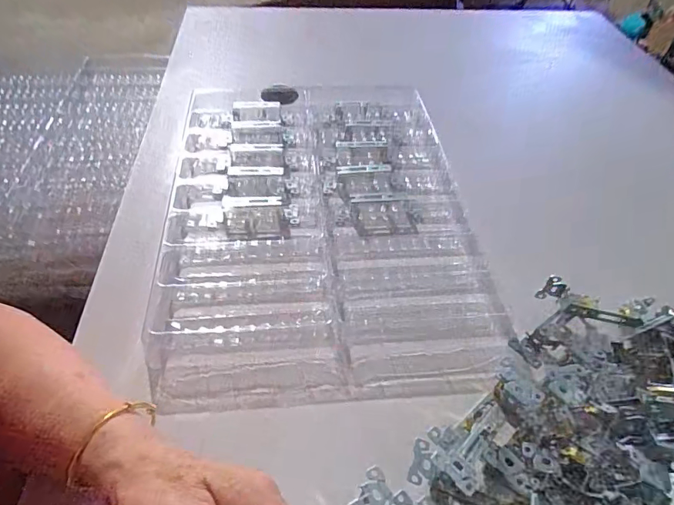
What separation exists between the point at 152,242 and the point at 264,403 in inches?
12.61

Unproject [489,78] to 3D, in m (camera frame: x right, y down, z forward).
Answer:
(0.342, -0.392, 1.008)

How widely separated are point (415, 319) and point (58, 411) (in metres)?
0.311

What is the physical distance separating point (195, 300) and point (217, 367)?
0.259 ft

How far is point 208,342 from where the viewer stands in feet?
1.348

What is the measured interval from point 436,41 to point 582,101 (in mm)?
361

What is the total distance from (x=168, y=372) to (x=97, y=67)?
0.768 metres

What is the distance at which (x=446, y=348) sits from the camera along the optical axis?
42.6 cm

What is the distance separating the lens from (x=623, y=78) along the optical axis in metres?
0.994

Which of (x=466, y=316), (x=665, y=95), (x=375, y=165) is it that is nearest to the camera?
(x=466, y=316)

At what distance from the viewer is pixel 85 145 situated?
2.421 feet

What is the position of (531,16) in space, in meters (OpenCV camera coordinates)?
(0.425, -0.517, 0.986)

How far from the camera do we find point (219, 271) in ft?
1.548

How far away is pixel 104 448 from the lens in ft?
0.873

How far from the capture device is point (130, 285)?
60.9 centimetres

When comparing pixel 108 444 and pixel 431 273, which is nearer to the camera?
pixel 108 444

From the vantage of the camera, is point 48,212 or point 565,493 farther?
point 48,212

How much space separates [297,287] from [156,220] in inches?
9.75

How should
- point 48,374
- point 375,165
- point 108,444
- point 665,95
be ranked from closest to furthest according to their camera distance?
1. point 108,444
2. point 48,374
3. point 375,165
4. point 665,95

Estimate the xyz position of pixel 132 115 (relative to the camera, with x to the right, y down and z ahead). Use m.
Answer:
(-0.366, -0.245, 0.783)

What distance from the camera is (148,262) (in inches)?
23.75

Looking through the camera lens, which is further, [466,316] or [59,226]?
[59,226]

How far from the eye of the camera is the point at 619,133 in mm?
1056
